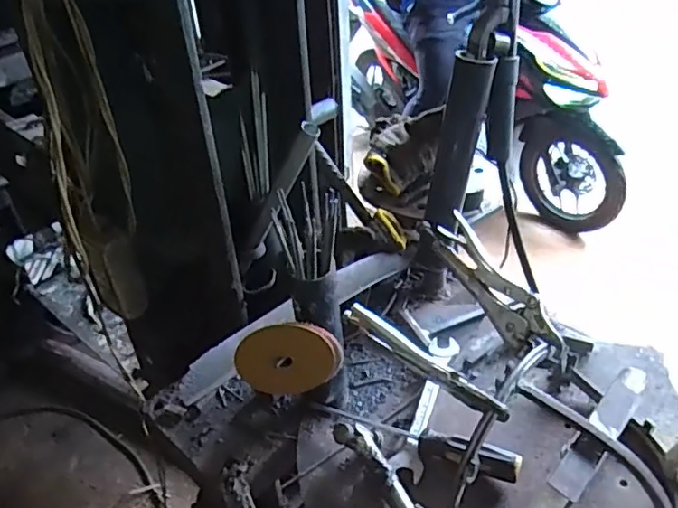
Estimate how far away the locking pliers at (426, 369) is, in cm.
56.0
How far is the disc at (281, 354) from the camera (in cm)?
62.4
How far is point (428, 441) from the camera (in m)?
0.64
